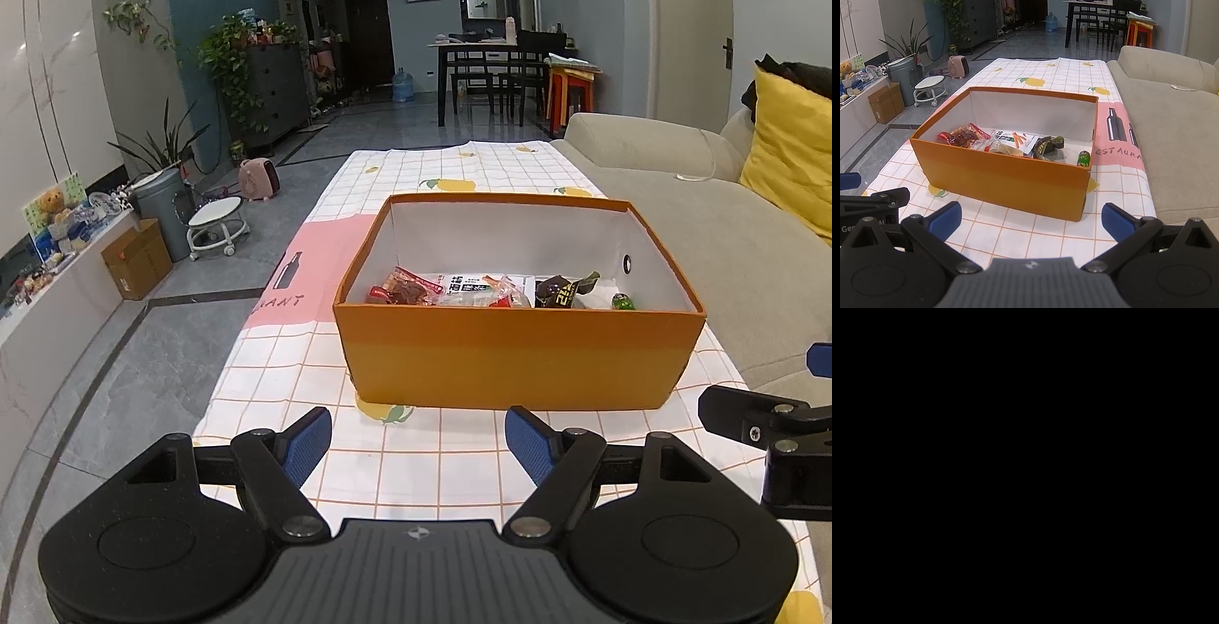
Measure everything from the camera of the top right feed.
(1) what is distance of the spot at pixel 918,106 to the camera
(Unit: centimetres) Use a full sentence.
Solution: From the lens, the spot at pixel 918,106 is about 162 centimetres away.
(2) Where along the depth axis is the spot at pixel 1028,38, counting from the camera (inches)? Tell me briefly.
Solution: The spot at pixel 1028,38 sits 144 inches from the camera.
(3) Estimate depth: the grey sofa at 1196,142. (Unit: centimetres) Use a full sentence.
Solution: The range from the camera to the grey sofa at 1196,142 is 46 centimetres.
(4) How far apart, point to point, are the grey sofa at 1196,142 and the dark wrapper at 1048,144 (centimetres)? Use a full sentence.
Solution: The 3D distance between the grey sofa at 1196,142 and the dark wrapper at 1048,144 comes to 42 centimetres.
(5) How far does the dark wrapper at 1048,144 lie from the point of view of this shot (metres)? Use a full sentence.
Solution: The range from the camera to the dark wrapper at 1048,144 is 0.41 metres.
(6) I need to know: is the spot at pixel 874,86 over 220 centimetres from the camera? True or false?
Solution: false
